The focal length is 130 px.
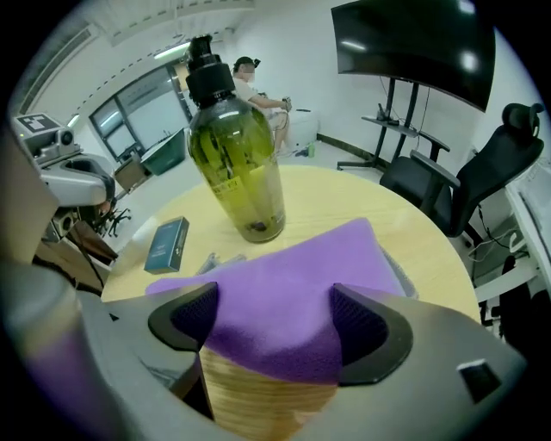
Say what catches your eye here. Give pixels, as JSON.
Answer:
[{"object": "small teal box", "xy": [165, 245]}, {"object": "purple cloth", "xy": [284, 284]}, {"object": "green pump bottle", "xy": [238, 164]}]

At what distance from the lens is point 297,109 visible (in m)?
2.24

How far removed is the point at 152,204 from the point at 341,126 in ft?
13.73

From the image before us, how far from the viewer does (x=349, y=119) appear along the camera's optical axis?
1705 mm

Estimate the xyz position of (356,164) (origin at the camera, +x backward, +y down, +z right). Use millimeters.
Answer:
(-1620, -896, 1295)

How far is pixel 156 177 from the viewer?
125.31 inches

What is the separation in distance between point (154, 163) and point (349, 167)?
483.2cm

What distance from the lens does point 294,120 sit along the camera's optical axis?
194.1cm

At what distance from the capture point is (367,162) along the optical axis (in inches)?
62.19

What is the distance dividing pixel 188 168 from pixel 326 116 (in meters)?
3.40

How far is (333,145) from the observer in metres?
2.28

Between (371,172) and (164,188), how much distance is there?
4.21 metres

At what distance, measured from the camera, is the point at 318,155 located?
2.13m

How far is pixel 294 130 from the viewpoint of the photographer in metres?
2.06

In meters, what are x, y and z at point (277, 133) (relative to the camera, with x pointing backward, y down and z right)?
(-1.938, -1.529, 0.135)
